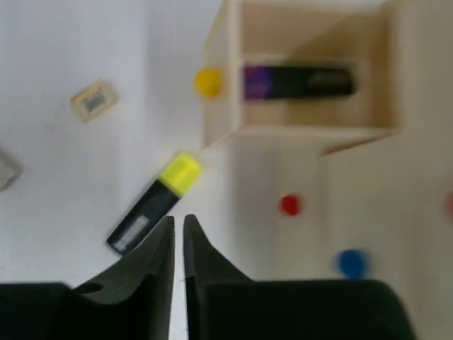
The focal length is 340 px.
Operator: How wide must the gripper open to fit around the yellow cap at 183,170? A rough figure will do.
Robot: 3 centimeters
